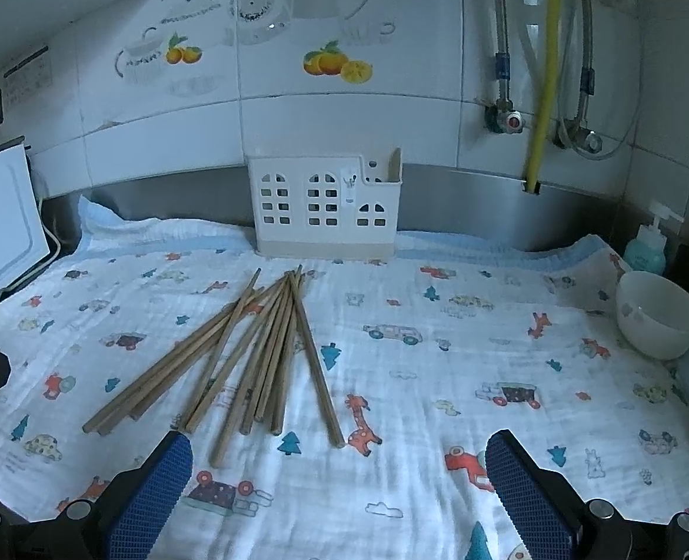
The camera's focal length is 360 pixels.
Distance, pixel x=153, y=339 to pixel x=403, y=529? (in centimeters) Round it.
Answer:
29 cm
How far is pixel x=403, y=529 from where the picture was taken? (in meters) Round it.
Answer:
0.17 m
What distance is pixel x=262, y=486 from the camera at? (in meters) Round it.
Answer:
0.20 m
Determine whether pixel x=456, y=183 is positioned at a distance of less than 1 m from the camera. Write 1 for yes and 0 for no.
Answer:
1
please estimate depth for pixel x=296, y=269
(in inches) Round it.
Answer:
18 in
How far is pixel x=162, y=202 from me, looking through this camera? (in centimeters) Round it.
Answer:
56 cm
